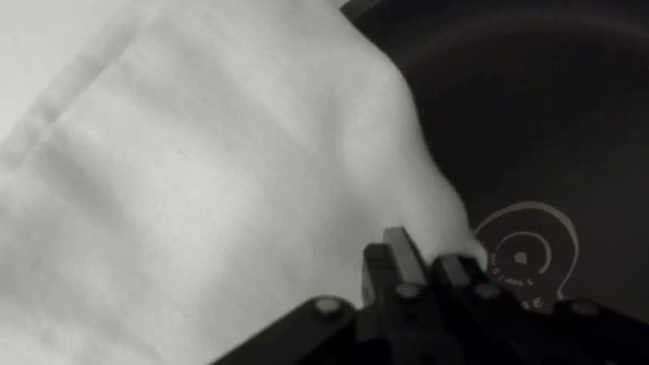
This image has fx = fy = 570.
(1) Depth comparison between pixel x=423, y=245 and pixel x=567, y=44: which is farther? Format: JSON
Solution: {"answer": "pixel x=567, y=44"}
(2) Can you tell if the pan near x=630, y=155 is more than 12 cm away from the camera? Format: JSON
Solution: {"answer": true}
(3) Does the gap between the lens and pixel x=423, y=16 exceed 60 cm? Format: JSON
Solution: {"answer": false}
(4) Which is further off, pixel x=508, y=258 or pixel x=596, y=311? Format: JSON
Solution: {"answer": "pixel x=508, y=258"}
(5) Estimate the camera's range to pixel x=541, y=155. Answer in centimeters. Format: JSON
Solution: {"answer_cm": 27.6}
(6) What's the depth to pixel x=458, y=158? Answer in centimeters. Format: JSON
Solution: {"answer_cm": 27.7}
